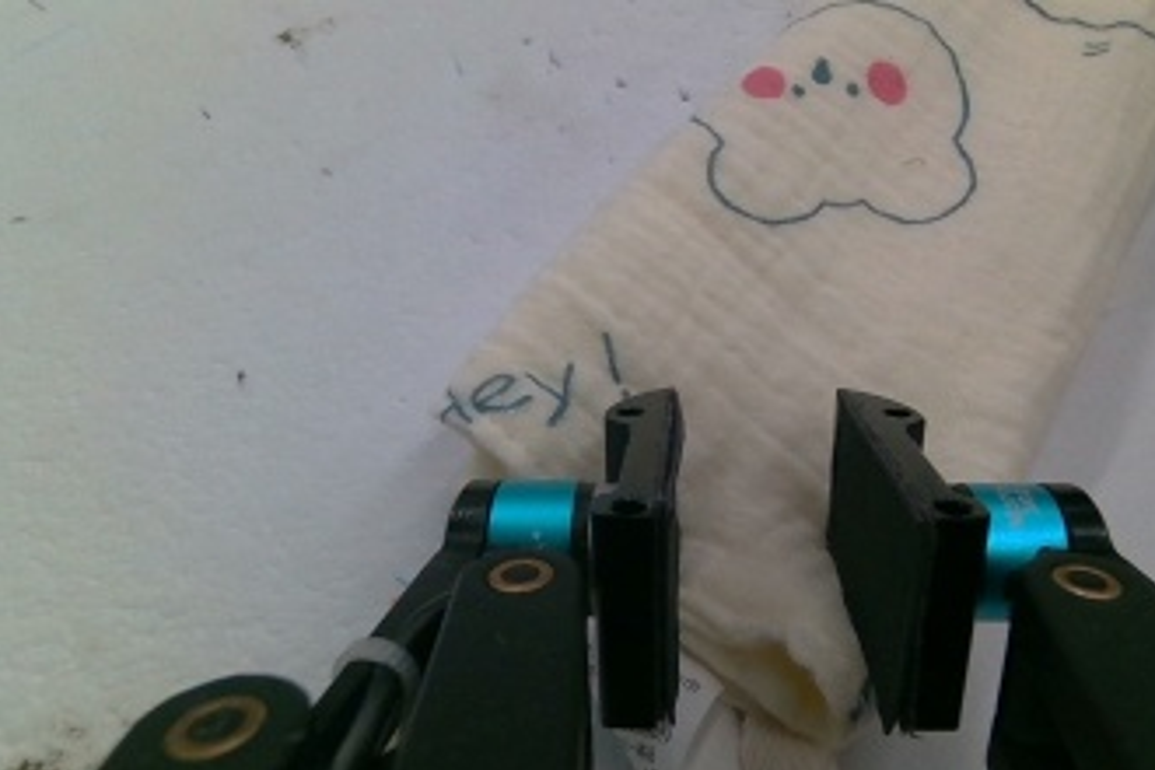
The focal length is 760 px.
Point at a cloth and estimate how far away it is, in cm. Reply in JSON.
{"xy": [866, 236], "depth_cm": 13.1}
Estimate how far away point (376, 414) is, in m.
0.13
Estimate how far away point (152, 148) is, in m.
0.15
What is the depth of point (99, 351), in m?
0.13
